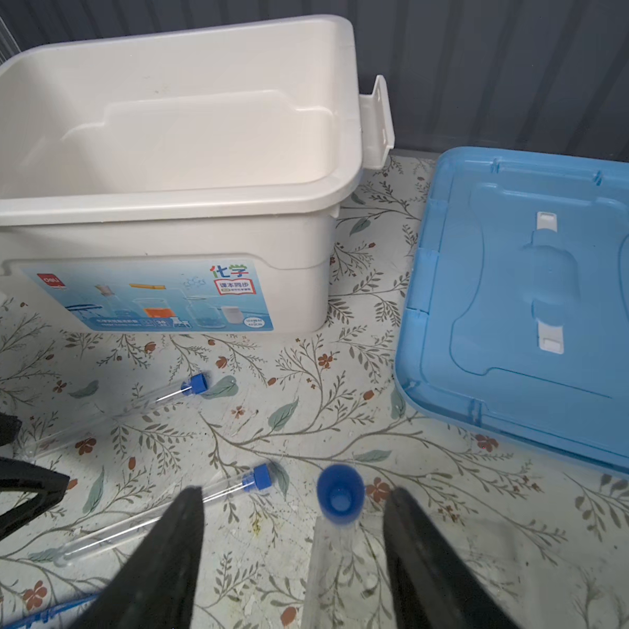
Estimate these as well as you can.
> The camera defines the axes x right, y down, z forward. What's the position of the blue lid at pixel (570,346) relative to it in m?
(0.231, 0.031, 0.295)
